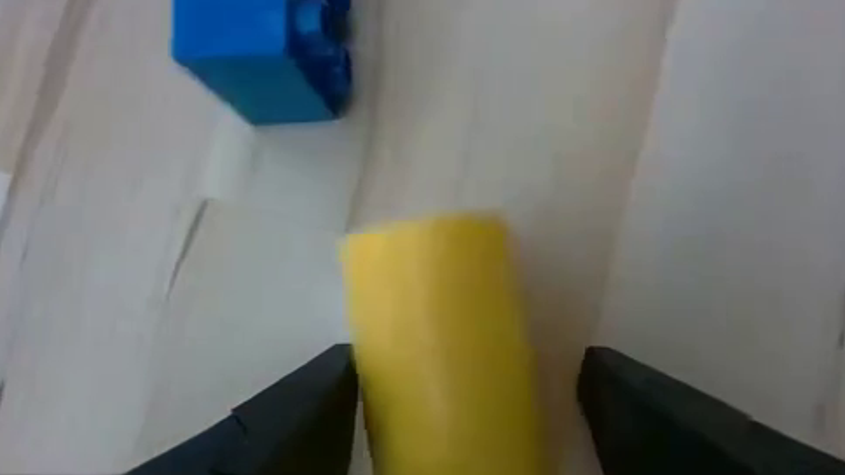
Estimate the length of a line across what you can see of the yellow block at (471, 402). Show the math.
Actual span ≈ 2.9 cm
Edge pixels: (365, 419), (536, 392)
Span in the image = √((536 − 365)² + (419 − 392)²) = 173 px
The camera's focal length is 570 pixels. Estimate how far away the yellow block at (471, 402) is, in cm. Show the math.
Distance from the camera = focal length × actual span ÷ span in the image = 570 × 2.9 ÷ 173 = 9.6 cm
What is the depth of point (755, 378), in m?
0.11
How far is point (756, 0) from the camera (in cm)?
11.2
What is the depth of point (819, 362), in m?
0.11
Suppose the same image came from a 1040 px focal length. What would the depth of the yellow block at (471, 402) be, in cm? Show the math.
Distance from the camera = focal length × actual span ÷ span in the image = 1040 × 2.9 ÷ 173 = 17.4 cm
